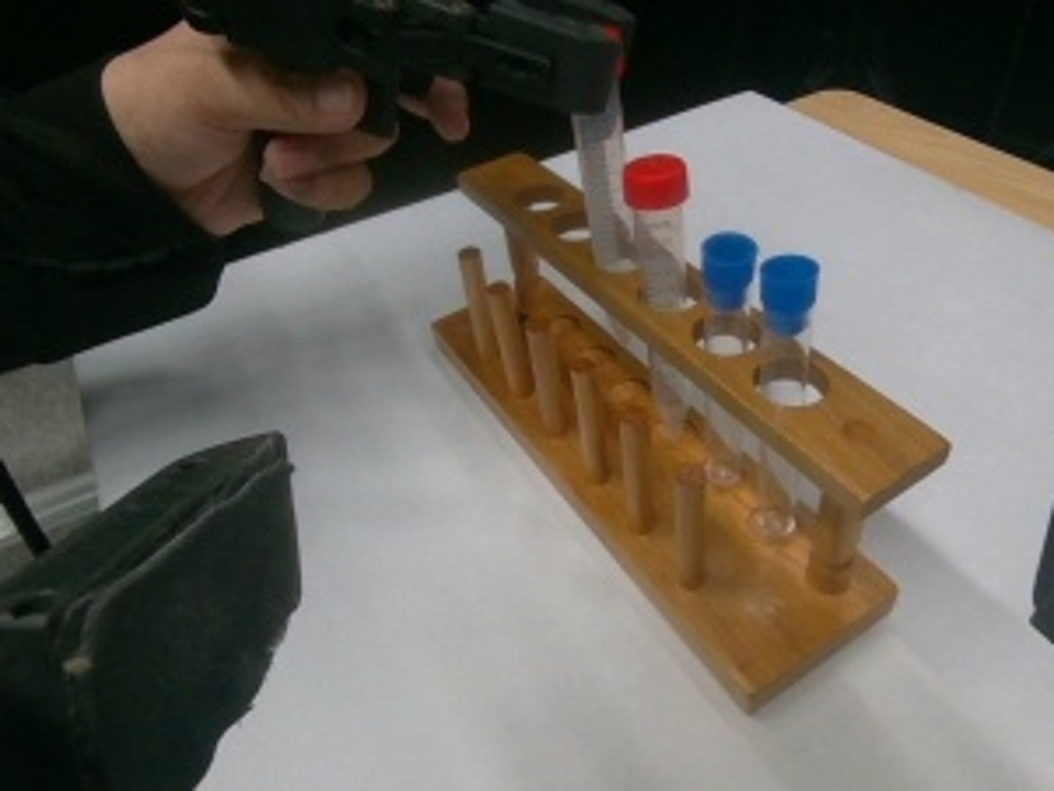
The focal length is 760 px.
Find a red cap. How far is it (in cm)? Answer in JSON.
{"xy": [656, 190], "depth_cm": 23.7}
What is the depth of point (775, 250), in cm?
43.7
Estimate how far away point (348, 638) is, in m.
0.277
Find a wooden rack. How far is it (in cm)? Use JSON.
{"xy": [765, 603], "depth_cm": 25.8}
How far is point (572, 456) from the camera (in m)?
0.312
